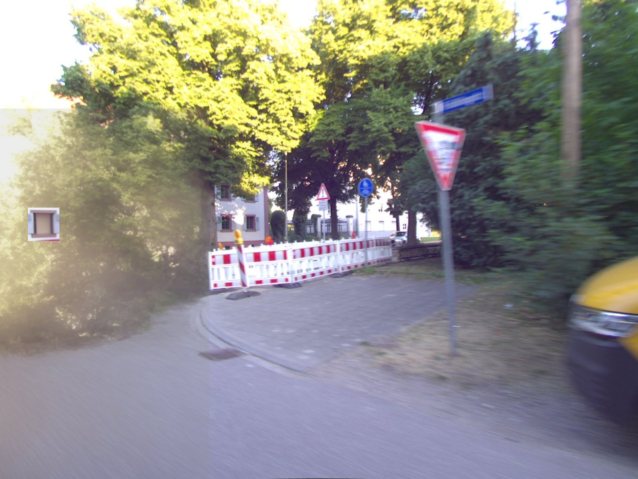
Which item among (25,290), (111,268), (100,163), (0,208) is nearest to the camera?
(25,290)

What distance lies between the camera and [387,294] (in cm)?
891

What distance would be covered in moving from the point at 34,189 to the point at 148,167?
35.6ft

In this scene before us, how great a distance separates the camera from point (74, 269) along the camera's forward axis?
15.0 metres

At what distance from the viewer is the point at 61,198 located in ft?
93.7

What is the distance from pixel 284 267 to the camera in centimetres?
1390

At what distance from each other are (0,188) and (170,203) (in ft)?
38.4

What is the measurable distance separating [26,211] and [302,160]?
19.1m

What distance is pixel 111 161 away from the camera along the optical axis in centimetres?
1923

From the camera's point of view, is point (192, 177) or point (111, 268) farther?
point (192, 177)

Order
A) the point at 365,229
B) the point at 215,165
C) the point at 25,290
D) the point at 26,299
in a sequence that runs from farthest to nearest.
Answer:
the point at 365,229
the point at 215,165
the point at 25,290
the point at 26,299

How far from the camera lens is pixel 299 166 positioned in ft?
98.4

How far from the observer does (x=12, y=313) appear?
862 cm

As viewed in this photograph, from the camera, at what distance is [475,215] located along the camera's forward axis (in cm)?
1047

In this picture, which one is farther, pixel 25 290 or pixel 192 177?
pixel 192 177

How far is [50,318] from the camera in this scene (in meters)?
7.76

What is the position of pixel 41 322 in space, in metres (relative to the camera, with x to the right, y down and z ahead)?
(-5.16, 1.51, 7.44)

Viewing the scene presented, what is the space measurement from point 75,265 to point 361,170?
77.4 ft

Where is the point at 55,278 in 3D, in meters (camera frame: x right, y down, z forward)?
(-10.00, 1.45, 15.16)

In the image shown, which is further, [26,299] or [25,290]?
[25,290]

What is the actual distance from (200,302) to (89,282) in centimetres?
651

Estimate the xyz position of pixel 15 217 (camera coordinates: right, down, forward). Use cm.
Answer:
(-2010, -142, 2650)

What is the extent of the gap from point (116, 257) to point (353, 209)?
43.3 m
